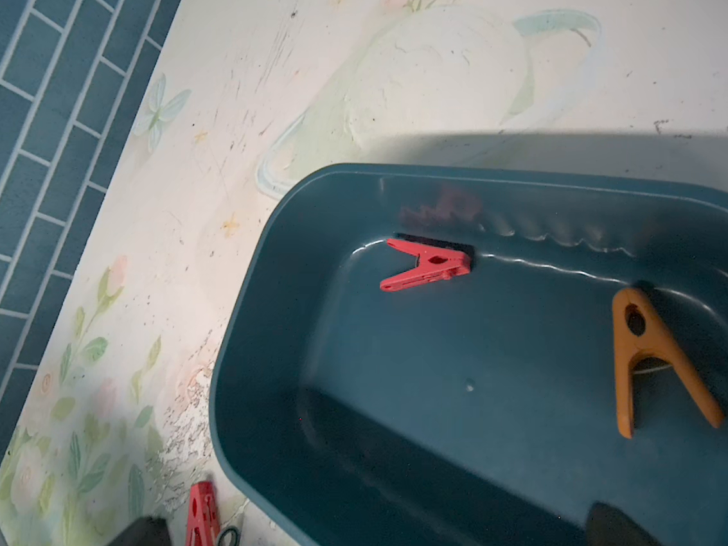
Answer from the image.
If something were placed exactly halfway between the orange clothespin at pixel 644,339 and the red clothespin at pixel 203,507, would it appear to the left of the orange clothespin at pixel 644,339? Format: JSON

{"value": "yes"}

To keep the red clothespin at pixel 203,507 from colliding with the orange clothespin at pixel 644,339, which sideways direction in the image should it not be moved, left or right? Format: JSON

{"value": "right"}

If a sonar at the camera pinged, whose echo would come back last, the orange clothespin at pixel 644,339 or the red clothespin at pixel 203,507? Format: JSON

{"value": "the red clothespin"}

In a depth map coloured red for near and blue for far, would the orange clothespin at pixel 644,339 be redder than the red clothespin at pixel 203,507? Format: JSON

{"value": "yes"}

